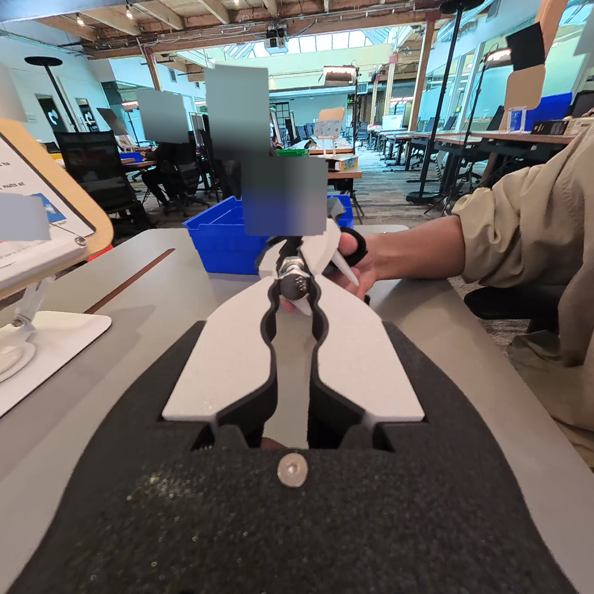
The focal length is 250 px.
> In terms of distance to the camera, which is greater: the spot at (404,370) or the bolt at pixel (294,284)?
the bolt at pixel (294,284)
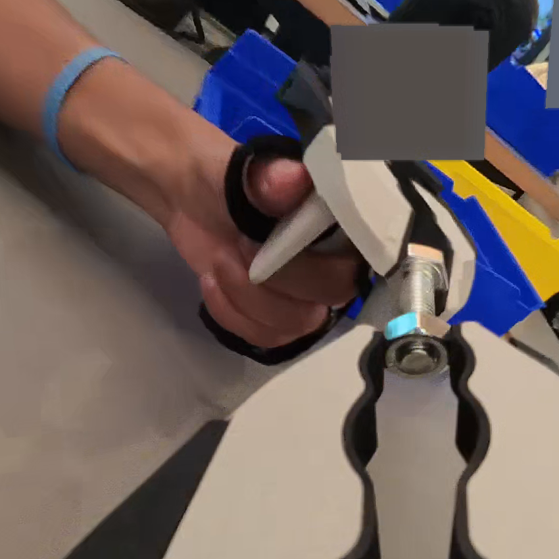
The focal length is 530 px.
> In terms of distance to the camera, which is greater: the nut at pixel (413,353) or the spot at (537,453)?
the nut at pixel (413,353)
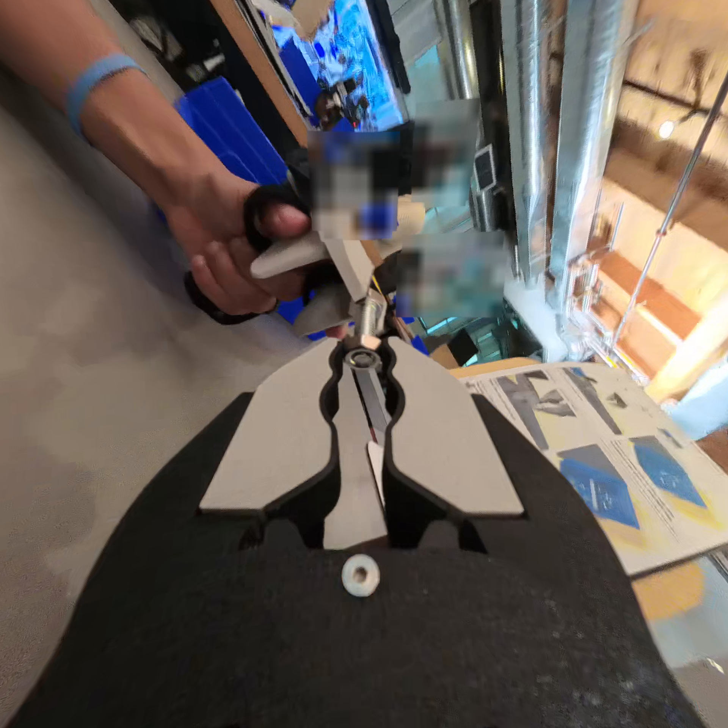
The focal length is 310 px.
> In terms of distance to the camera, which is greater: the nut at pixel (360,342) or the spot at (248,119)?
the spot at (248,119)
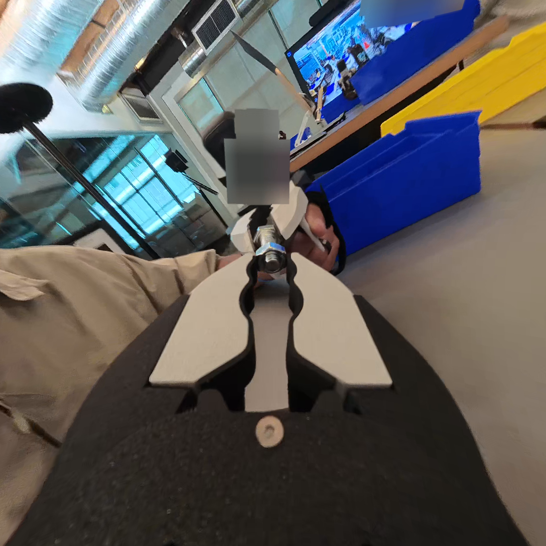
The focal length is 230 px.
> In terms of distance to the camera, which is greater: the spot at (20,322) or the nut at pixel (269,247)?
the spot at (20,322)
